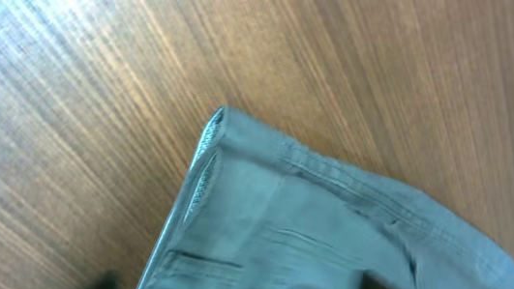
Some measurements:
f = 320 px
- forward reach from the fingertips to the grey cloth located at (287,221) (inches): 4
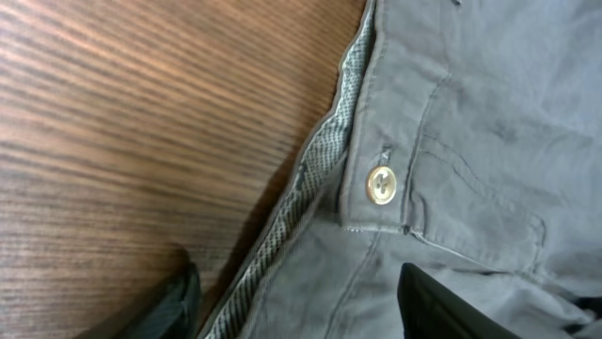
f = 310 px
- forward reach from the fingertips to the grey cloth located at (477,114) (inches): 4
